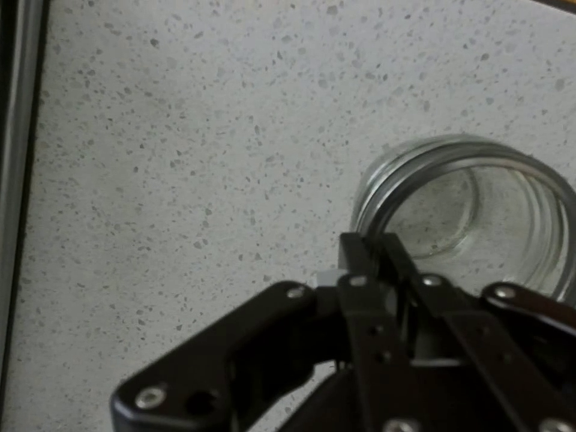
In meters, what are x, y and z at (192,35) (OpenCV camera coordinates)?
(-0.047, -0.089, 0.216)

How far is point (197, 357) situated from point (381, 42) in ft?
0.590

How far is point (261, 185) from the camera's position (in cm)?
23.8

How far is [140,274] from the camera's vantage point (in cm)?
25.4

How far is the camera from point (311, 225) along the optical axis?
244mm

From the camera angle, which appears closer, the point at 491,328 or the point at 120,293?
the point at 491,328

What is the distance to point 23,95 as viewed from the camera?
218mm

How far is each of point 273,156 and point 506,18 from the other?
0.429ft

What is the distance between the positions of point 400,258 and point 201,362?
0.256 feet

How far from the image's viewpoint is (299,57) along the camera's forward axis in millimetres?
219

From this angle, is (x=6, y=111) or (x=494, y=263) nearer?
(x=6, y=111)

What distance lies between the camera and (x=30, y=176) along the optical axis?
0.781 ft

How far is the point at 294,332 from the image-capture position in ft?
0.381

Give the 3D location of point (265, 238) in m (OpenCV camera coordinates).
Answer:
(-0.013, 0.013, 0.247)

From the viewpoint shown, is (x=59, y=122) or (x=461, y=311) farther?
(x=59, y=122)

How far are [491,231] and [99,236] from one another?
218 mm

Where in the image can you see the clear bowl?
(440,239)

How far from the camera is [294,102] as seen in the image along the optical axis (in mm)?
225
